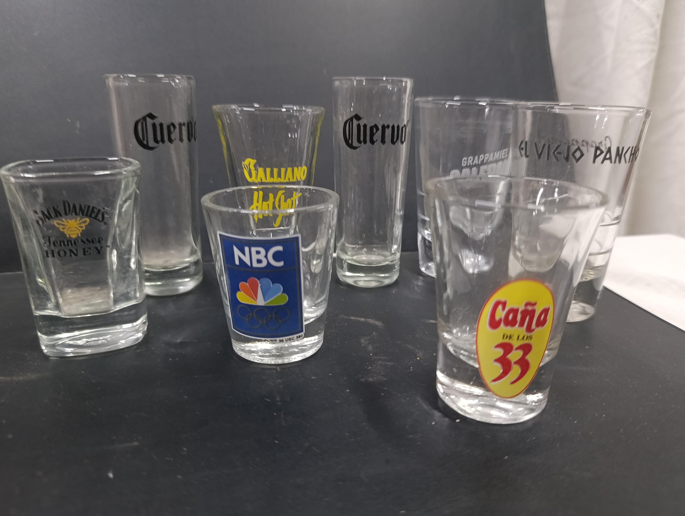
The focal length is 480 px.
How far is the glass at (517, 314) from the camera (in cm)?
15.4
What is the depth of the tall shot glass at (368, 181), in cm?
25.4
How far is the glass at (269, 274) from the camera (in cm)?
18.9
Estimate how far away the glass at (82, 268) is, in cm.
19.3
